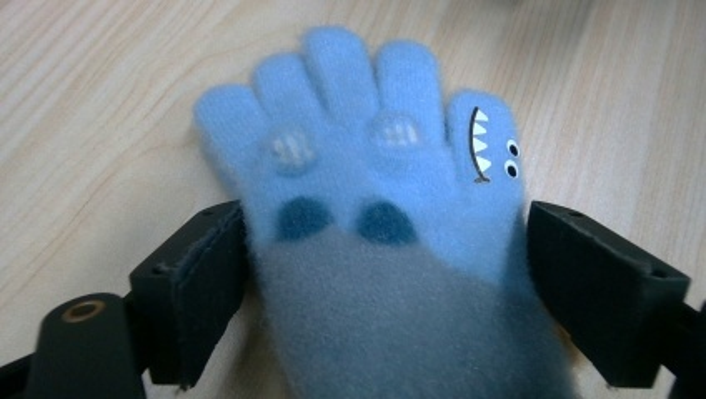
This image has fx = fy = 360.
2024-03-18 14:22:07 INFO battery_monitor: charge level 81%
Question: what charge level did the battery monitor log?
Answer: the battery monitor logged a charge level of 81%.

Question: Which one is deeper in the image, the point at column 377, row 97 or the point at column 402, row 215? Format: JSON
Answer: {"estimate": "point at column 377, row 97"}

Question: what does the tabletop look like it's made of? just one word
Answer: wood

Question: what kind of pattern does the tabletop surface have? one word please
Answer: woodgrain

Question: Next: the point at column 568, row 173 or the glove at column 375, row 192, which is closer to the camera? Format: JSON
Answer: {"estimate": "glove at column 375, row 192"}

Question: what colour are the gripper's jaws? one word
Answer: black

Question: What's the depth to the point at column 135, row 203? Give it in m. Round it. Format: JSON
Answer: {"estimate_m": 0.11}

